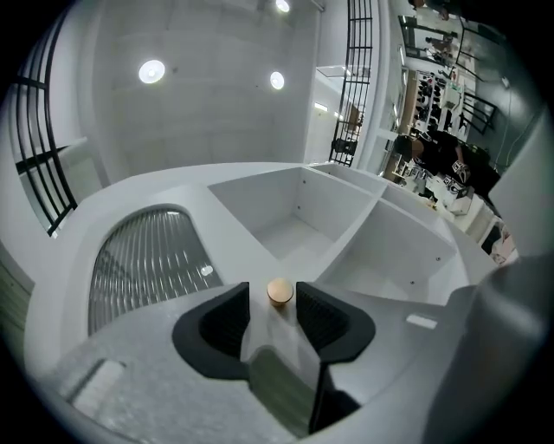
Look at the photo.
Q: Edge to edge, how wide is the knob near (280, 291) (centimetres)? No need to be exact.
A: approx. 2 cm
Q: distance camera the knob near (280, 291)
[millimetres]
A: approx. 100 mm
